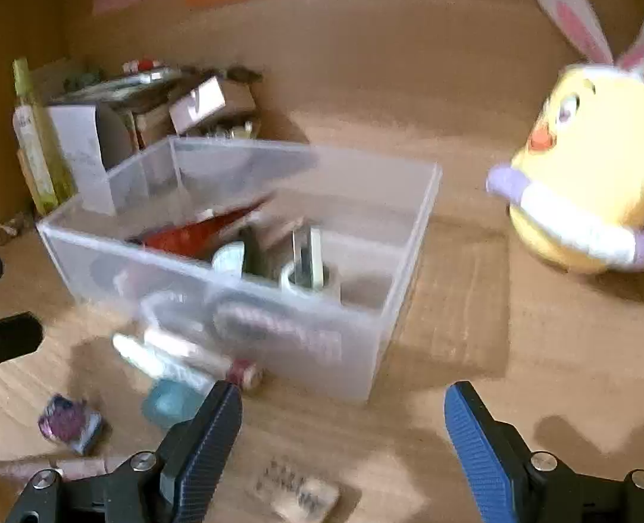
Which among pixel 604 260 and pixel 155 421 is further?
pixel 604 260

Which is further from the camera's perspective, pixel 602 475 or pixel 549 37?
pixel 549 37

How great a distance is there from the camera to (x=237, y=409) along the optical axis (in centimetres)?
10.3

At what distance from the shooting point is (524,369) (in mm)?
195

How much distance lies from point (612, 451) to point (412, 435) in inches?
4.96

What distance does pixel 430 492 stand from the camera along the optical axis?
5.63 inches

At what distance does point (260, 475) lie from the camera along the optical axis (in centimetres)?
15.0

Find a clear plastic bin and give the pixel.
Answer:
(416, 235)

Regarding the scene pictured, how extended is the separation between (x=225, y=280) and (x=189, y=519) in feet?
0.362

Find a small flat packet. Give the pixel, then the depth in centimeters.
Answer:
(306, 503), 13.5 centimeters

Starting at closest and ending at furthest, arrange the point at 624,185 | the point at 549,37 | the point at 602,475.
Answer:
the point at 602,475
the point at 624,185
the point at 549,37

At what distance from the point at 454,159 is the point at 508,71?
0.119 meters

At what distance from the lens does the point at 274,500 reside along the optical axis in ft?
0.449

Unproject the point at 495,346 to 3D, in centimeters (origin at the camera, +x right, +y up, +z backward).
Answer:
(11.1, -5.3, -21.1)

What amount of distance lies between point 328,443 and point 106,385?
146 mm

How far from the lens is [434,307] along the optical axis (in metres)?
0.243

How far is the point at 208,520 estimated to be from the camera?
135 millimetres

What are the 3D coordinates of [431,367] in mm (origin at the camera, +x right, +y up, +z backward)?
(65, -62, -203)

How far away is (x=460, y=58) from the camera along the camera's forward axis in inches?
12.15
